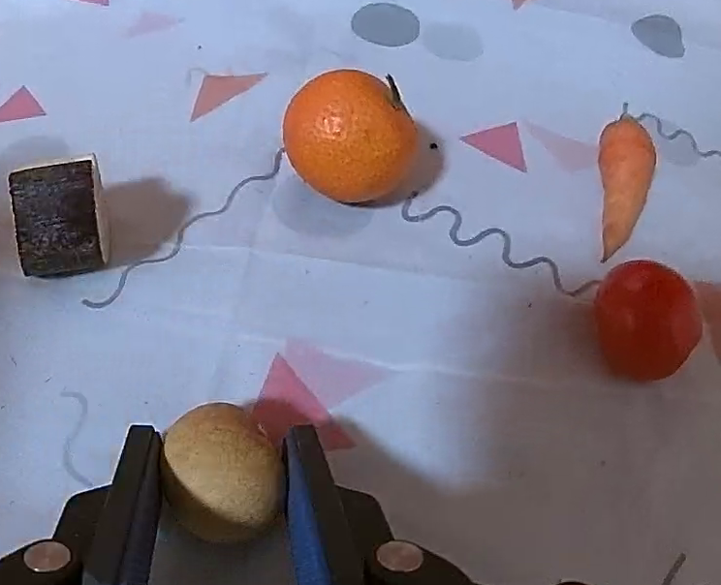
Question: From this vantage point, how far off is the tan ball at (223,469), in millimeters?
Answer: 103

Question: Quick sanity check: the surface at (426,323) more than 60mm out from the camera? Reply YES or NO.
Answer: YES.

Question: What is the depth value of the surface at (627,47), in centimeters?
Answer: 24.4

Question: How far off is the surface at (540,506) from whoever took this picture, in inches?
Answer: 4.8

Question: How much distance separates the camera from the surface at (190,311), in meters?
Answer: 0.146

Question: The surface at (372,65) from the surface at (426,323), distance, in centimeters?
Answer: 12.2

